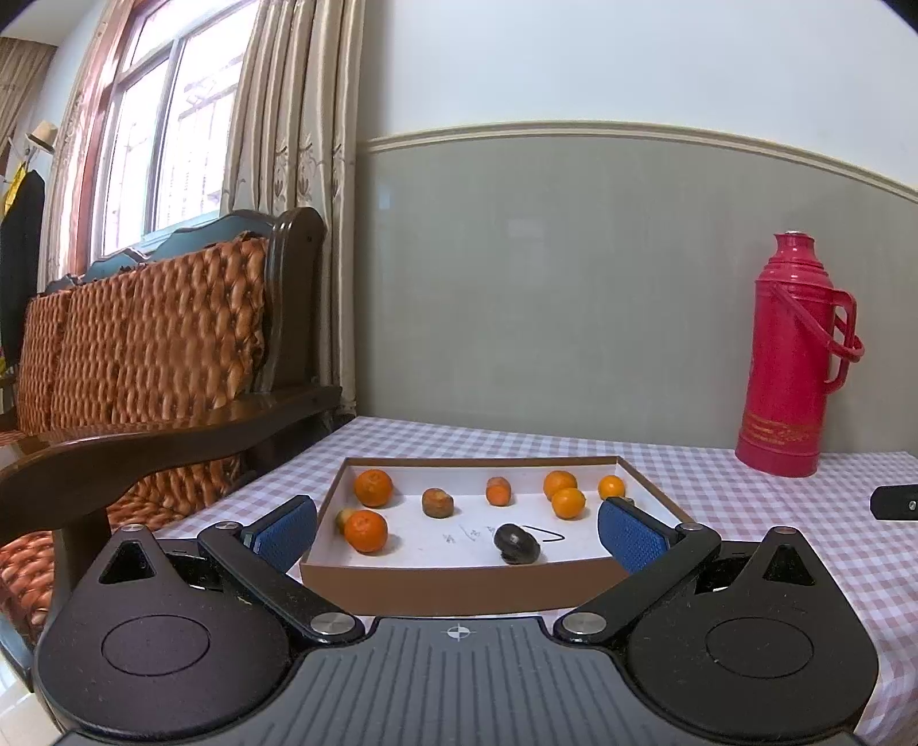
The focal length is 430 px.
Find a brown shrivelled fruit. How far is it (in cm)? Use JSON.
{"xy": [435, 501], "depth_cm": 43.0}
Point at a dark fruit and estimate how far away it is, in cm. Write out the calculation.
Location: (517, 545)
Edge pixels: (503, 558), (528, 533)
Apparent size = √((528 - 503)² + (558 - 533)²) = 35 px
True size ≈ 3.0 cm
Depth = focal length · true size / apparent size = 430 · 3.0 / 35 = 36.9 cm
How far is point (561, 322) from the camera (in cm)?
71.7
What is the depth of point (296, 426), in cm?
69.4
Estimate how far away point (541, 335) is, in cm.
73.2
